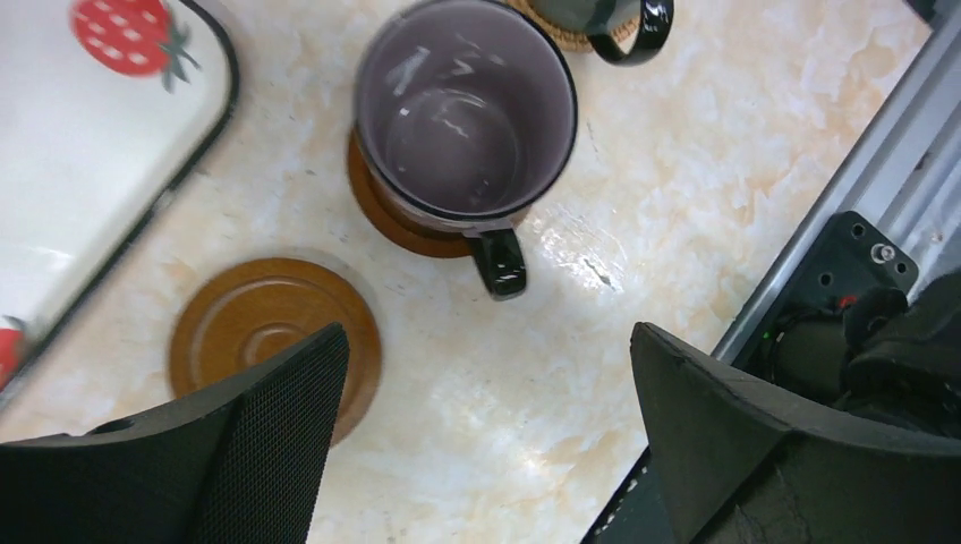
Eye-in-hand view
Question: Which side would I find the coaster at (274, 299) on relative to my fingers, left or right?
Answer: left

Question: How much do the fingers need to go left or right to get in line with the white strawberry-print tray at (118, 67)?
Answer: left by 195 mm

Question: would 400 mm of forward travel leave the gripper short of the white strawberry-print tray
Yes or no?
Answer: no

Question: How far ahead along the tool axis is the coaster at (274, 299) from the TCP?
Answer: 75 mm

